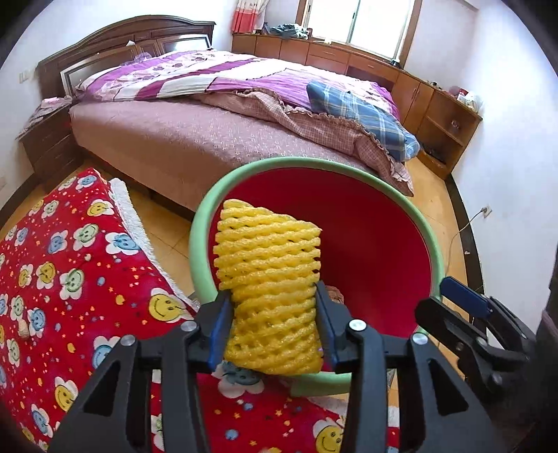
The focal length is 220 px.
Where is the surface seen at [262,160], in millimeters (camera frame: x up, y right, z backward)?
(77, -16, -225)

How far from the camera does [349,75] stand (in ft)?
6.50

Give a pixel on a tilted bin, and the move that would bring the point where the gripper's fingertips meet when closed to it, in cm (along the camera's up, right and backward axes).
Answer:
(209, 209), offset (5.2, -5.5, -3.9)

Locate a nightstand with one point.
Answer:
(49, 146)

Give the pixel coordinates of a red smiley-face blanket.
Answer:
(70, 279)

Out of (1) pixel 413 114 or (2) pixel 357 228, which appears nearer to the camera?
(2) pixel 357 228

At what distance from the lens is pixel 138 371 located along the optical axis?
0.05 metres

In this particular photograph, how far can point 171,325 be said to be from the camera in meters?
0.13

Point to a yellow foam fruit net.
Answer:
[269, 251]

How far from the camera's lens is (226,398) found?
0.10 metres

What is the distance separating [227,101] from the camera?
2.020 ft

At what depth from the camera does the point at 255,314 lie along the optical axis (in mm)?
95

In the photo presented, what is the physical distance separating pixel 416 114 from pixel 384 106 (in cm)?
137.7

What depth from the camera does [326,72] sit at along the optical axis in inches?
53.53

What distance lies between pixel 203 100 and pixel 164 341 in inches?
33.42

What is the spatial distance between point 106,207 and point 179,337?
21.8cm

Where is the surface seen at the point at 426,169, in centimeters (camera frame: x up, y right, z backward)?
(59.0, 144.5, -164.1)

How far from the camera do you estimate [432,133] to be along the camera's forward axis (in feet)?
5.47

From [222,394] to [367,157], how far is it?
52.5 cm

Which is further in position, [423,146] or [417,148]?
[423,146]

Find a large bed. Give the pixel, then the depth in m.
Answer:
(174, 139), 0.552 m
